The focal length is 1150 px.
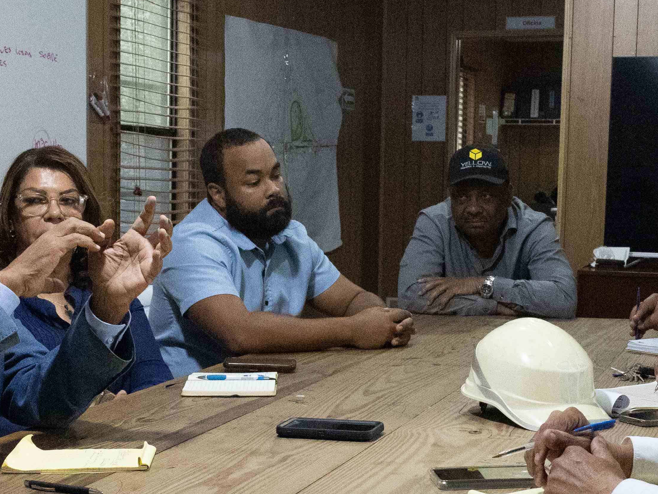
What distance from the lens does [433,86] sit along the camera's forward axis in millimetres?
7260

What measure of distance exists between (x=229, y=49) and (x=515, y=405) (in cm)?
392

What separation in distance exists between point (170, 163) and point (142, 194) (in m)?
0.28

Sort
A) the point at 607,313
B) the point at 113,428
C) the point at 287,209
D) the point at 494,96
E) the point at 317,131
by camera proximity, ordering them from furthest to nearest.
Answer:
the point at 494,96
the point at 317,131
the point at 607,313
the point at 287,209
the point at 113,428

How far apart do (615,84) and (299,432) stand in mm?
3642

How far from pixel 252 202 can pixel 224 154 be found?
0.16 metres

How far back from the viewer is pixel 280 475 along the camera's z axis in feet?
5.41

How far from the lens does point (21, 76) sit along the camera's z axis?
168 inches

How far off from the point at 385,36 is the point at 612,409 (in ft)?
18.1

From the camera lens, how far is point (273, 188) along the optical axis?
3473 mm

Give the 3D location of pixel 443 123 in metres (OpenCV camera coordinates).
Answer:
(0.71, -0.76, 7.18)

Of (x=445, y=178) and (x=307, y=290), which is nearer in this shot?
(x=307, y=290)

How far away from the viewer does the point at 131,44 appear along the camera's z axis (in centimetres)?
499

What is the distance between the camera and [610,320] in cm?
371

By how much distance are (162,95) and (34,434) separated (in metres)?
3.43

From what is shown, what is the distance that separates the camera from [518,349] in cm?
206

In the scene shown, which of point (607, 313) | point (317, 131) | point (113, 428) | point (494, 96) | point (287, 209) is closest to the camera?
point (113, 428)

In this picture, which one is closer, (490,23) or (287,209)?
(287,209)

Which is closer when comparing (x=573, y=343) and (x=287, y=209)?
(x=573, y=343)

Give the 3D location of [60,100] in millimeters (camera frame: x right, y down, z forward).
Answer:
(-990, -534, 4470)

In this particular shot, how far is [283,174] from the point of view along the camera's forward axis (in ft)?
17.2

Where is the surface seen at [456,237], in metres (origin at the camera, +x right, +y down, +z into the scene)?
(0.52, -0.04, 4.62)

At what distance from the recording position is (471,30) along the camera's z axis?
7.17 metres
